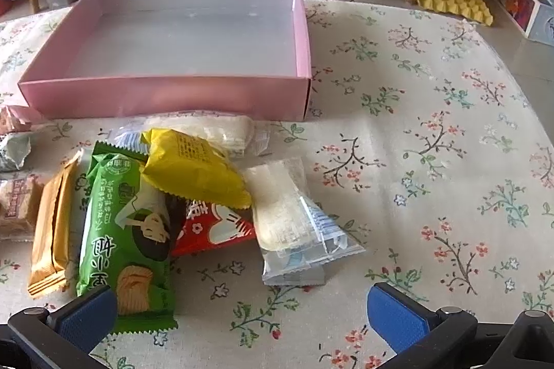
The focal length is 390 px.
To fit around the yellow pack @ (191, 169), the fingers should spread 0.055 m.
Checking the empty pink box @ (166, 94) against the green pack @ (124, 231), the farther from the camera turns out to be the empty pink box.
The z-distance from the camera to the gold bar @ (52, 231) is 0.216 m.
